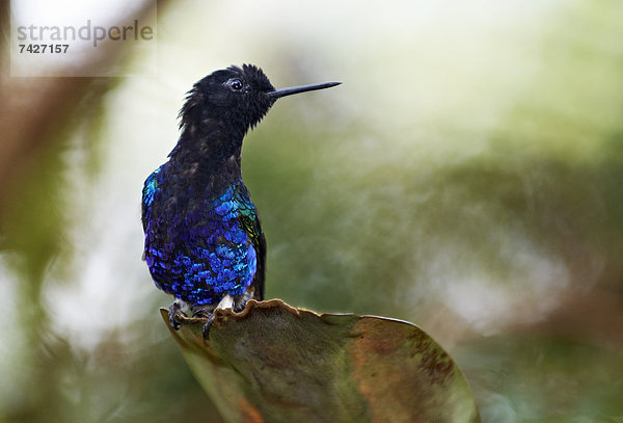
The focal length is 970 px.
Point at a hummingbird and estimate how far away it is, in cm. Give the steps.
Pixel: (210, 200)
Opposite edges: (177, 328), (233, 67)
Size in pixels = sqrt((233 - 177)^2 + (328 - 67)^2) = 267 px
Actual size: about 6.9 cm
Distance from the camera = focal length * actual size / size in pixels = 970 * 6.9 / 267 = 25.1 cm
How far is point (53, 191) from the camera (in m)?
0.329
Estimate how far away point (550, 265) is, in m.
0.335
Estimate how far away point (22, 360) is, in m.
0.318
